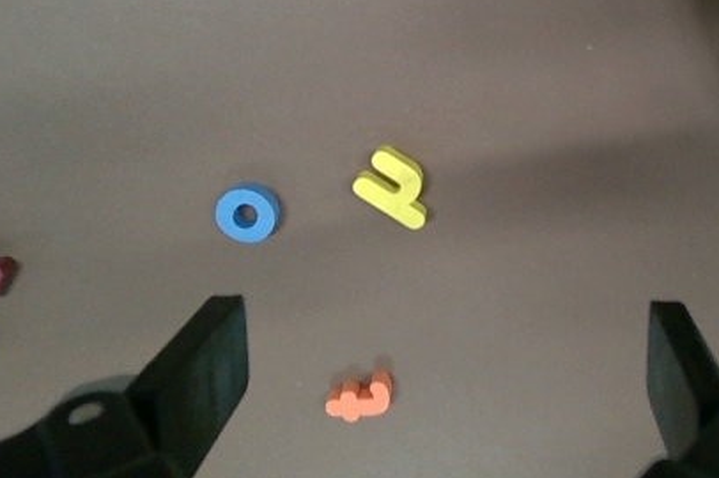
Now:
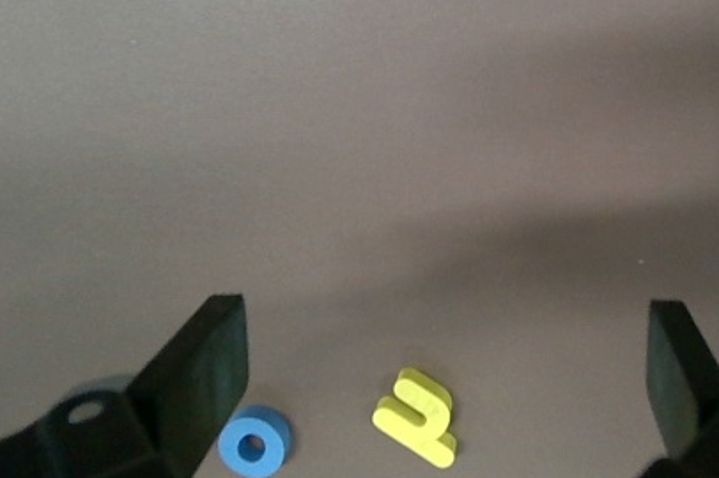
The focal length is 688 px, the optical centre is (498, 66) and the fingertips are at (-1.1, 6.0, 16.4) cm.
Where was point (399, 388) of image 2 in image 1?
[376, 160]
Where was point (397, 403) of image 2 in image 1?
[375, 174]
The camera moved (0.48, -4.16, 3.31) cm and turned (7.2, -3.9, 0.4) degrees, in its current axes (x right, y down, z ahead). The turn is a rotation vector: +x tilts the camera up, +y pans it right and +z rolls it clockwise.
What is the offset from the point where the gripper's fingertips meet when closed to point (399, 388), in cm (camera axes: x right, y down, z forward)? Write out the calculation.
Match in image 1: (376, 160)
Lens distortion: small
Without the rotation = (376, 160) rotated by (-7.2, 3.9, -0.4) degrees = (422, 249)
Parallax in y = 249 - 388 = -139 px
Pixels from centre = 249 - 66 = 183 px
Depth = (focal length * move down - pixels from centre * move ahead) / parallax = (688 * (-4.16) - 183 * 3.31) / (-139) = (-2862.08 - 605.73) / (-139) = -3467.81 / (-139) = 24.9 cm
Right of the camera = (x - centre x) * depth / focal length = (399 - 498) * 24.9 / 688 = -3.6 cm
Down from the camera = (y - centre y) * depth / focal length = (388 - 66) * 24.9 / 688 = 11.7 cm
Offset = (right, down, depth) - fingertips = (-3.6, 11.7, 24.9) - (-1.1, 6.0, 16.4) = (-2.5, 5.7, 8.5) cm
Between the fingers? no
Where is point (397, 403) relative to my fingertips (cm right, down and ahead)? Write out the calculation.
Match in image 1: (375, 174)
Lens distortion: small
Without the rotation = (375, 174) rotated by (-7.2, 3.9, -0.4) degrees = (421, 264)
Parallax in y = 264 - 403 = -139 px
Pixels from centre = 264 - 66 = 198 px
Depth = (focal length * move down - pixels from centre * move ahead) / parallax = (688 * (-4.16) - 198 * 3.31) / (-139) = (-2862.08 - 655.38) / (-139) = -3517.46 / (-139) = 25.3 cm
Right of the camera = (x - centre x) * depth / focal length = (397 - 498) * 25.3 / 688 = -3.7 cm
Down from the camera = (y - centre y) * depth / focal length = (403 - 66) * 25.3 / 688 = 12.4 cm
Offset = (right, down, depth) - fingertips = (-3.7, 12.4, 25.3) - (-1.1, 6.0, 16.4) = (-2.6, 6.4, 8.9) cm
Between the fingers? no
